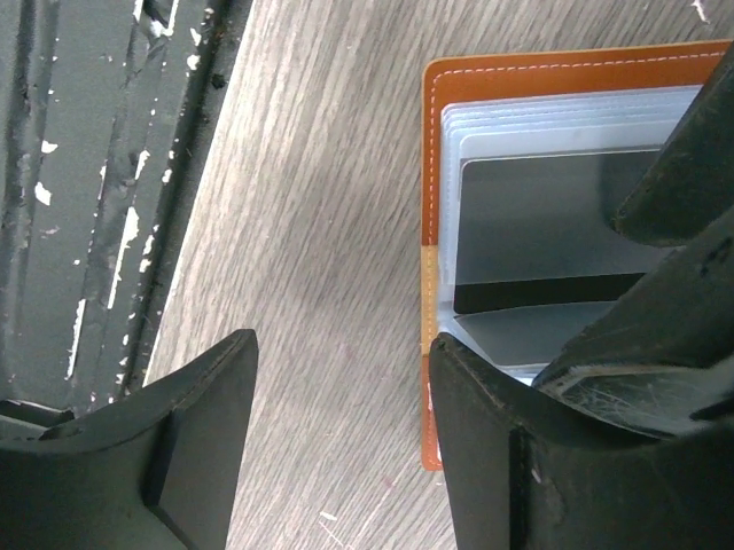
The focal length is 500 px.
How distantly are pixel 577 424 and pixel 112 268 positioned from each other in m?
0.153

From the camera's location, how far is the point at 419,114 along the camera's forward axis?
15.0 cm

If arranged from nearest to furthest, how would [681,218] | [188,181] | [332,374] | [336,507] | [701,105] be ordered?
[701,105]
[681,218]
[188,181]
[332,374]
[336,507]

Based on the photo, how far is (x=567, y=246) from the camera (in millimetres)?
167

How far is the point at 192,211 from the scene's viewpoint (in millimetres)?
161

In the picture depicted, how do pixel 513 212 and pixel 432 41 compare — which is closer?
pixel 432 41

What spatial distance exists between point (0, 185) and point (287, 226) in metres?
0.092

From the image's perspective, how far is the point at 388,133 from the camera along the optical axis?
0.499 feet

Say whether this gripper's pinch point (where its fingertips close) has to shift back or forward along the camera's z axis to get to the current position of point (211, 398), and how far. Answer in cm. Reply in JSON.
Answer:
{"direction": "back", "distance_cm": 4.8}

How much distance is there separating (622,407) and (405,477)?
0.136 meters

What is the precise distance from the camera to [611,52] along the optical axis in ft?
0.468

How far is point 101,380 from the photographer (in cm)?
18.9

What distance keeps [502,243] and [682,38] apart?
2.98 inches

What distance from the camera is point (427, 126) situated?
15.1 centimetres

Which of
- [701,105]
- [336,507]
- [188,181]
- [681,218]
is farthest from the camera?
[336,507]

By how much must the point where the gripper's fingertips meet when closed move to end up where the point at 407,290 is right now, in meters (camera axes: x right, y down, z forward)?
(0.023, -0.014, 0.028)

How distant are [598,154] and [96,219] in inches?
6.34

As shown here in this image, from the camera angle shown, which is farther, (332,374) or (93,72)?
(332,374)

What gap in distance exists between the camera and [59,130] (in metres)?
0.147

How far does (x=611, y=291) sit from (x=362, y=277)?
0.285 ft

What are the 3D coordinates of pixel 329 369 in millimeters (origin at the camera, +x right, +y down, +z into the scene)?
(-14, 36, 191)

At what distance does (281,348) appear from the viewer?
186 mm

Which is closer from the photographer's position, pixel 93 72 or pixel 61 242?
pixel 93 72

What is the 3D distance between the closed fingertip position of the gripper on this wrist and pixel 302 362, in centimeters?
4.5

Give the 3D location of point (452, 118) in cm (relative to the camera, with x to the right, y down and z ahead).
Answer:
(2.5, -4.6, 14.9)

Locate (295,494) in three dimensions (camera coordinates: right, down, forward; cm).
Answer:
(-3.2, 9.9, 22.1)

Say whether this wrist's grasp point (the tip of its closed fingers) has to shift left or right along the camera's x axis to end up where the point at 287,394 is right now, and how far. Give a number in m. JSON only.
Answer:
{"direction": "left", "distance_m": 0.023}
